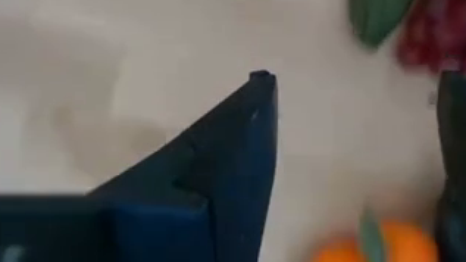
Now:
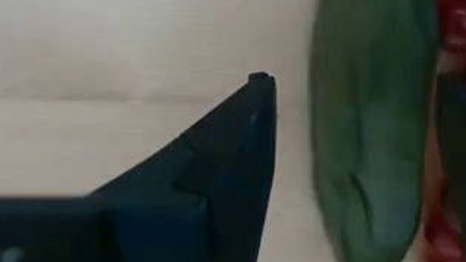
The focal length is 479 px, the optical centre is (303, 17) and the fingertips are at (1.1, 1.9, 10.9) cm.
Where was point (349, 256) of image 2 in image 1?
[365, 22]
